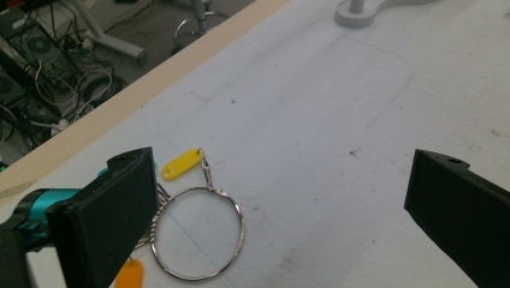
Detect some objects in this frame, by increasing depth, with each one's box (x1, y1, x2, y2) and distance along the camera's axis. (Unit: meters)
metal key ring: [150, 186, 245, 281], 0.248 m
yellow key tag: [161, 149, 202, 180], 0.289 m
office chair base: [172, 11, 229, 55], 1.466 m

